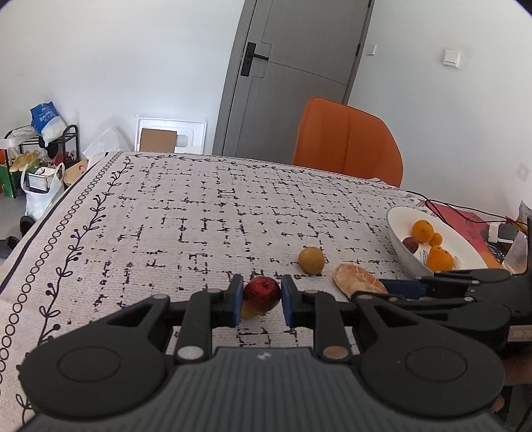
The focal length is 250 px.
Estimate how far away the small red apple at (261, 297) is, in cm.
13.5
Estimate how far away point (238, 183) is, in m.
0.37
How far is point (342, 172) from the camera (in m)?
0.84
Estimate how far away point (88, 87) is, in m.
1.15
